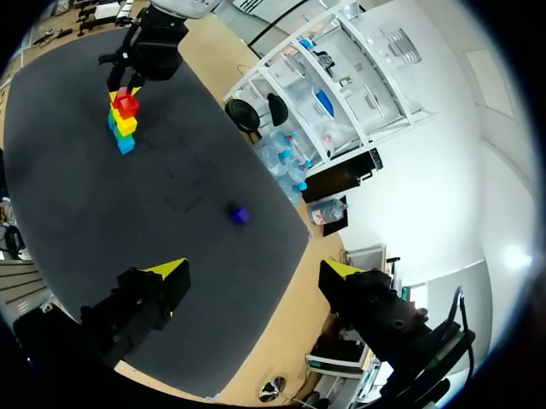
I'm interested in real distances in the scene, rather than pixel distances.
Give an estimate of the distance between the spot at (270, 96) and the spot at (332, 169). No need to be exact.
0.9 metres.
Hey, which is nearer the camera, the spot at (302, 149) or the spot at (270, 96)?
The spot at (270, 96).
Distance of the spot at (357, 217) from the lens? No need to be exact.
2.2 metres.
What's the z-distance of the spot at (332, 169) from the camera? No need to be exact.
1.7 metres.
